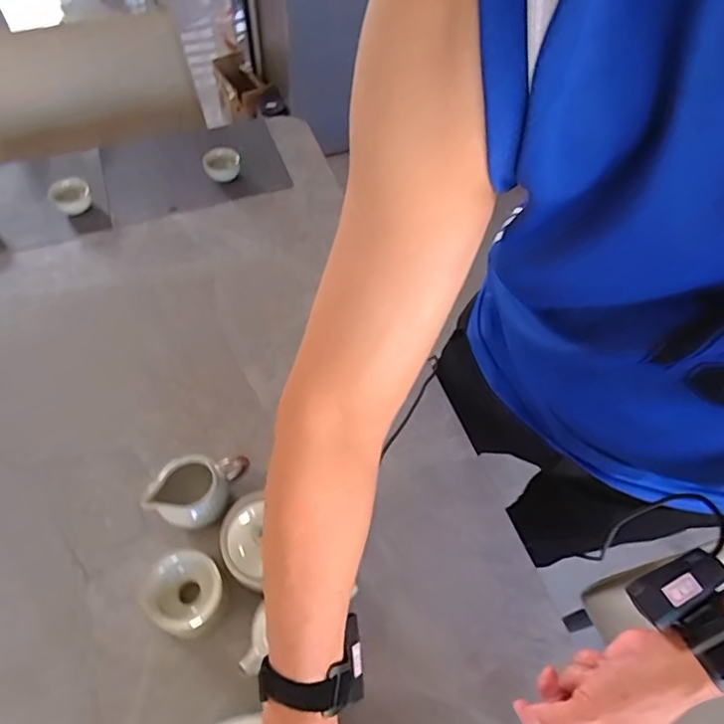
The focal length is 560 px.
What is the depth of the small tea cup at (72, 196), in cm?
89.1
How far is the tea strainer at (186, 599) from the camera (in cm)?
57.8
